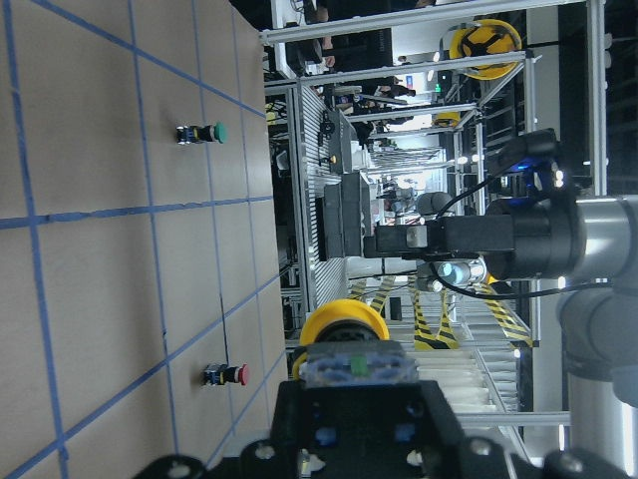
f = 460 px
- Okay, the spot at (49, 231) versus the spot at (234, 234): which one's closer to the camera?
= spot at (49, 231)
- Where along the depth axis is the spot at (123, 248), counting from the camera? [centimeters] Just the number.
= 63.6
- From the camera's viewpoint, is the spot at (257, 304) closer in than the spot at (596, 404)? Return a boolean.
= False
